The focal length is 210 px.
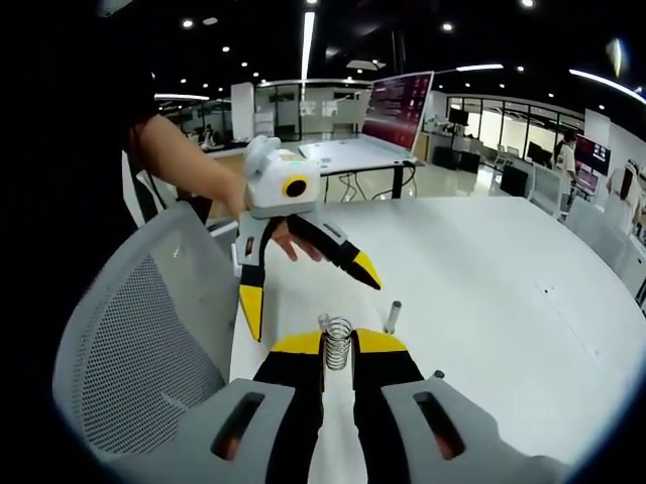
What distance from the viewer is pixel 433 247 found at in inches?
16.77

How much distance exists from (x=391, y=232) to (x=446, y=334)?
27.6 cm

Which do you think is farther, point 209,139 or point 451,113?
point 209,139

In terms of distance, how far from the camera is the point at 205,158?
26.3cm

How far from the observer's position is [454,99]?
436.7cm

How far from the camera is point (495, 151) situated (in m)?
3.81

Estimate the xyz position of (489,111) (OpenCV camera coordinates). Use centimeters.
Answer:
(413.5, -334.6, 374.2)

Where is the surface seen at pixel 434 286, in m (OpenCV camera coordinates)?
(0.174, 0.082, 0.329)

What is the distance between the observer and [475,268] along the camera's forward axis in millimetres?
359

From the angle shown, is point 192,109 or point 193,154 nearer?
point 193,154

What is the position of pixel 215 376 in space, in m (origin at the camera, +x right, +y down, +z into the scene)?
(-0.147, 0.176, 0.200)

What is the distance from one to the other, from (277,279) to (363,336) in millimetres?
280

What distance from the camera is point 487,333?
234 millimetres

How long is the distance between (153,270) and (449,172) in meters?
4.86

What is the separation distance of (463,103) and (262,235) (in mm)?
6649

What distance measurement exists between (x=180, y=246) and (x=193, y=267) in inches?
1.39

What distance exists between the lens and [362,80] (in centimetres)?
440.2

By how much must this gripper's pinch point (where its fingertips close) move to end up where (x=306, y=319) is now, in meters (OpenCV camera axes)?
(-0.040, 0.052, 0.160)

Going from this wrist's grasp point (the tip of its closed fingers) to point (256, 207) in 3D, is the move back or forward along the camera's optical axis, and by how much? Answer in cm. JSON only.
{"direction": "forward", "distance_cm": 8.3}

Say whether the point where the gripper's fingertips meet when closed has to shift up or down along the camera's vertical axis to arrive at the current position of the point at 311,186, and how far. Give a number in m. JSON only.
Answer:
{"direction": "up", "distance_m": 0.116}

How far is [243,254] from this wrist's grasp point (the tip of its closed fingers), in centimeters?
11.9

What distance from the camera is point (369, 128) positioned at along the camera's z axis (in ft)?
2.16

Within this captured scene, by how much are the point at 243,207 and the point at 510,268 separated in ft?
1.69

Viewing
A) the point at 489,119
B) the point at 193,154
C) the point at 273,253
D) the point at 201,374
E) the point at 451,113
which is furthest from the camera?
the point at 489,119

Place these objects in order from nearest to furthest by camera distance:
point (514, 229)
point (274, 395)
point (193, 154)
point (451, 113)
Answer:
point (274, 395) < point (193, 154) < point (514, 229) < point (451, 113)

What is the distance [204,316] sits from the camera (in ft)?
0.78

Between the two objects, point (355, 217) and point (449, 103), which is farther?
point (449, 103)
